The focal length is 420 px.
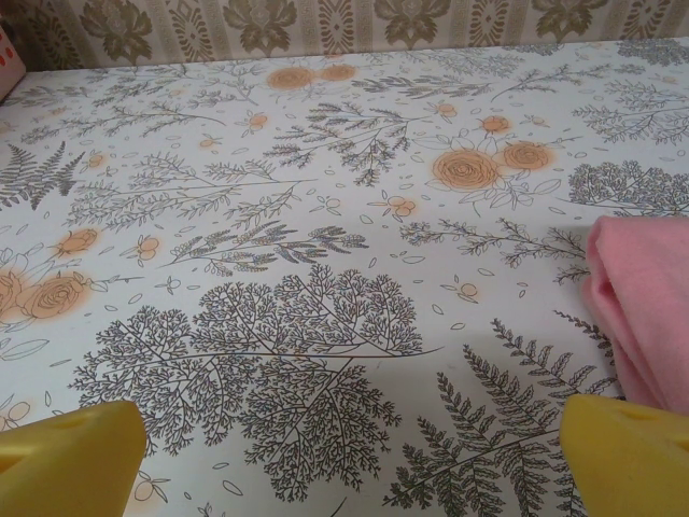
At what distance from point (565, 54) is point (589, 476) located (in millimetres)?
367

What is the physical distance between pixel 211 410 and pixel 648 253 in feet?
0.60

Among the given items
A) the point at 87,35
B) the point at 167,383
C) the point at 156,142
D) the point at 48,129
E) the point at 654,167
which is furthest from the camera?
the point at 87,35

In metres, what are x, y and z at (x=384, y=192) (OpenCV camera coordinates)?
(0.022, -0.039, 0.252)

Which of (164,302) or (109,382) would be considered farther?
(164,302)

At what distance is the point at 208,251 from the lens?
0.756 feet

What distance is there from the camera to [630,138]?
0.27 meters

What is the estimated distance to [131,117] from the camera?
1.081ft

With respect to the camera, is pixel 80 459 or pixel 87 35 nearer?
pixel 80 459

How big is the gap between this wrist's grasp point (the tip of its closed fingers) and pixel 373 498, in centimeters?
7.4

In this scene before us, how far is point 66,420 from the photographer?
0.08m

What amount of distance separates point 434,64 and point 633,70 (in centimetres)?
15.4

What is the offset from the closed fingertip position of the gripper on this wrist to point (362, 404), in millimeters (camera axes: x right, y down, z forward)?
(5, 23, 76)

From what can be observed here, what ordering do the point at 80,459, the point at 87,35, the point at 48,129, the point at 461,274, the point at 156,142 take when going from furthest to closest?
the point at 87,35 → the point at 48,129 → the point at 156,142 → the point at 461,274 → the point at 80,459

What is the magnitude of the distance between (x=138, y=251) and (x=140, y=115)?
0.505ft

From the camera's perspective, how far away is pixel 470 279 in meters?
0.21

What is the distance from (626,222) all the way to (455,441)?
110mm

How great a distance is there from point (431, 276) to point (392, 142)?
115 mm

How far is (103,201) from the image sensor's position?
265 millimetres

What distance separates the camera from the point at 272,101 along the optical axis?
33.0 centimetres

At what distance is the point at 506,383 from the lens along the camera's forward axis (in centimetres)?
17.1

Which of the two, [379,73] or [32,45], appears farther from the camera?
[32,45]

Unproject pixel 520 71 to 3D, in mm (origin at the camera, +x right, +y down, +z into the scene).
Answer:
(139, -150, 335)

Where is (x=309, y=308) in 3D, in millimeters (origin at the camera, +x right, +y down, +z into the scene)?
(-18, 24, 201)

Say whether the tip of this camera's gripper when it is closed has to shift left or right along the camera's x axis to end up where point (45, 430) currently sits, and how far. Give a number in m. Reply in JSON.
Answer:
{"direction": "left", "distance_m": 0.057}

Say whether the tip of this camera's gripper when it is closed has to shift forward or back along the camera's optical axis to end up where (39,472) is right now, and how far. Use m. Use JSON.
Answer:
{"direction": "back", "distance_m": 0.029}

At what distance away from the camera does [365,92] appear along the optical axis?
33.0 cm
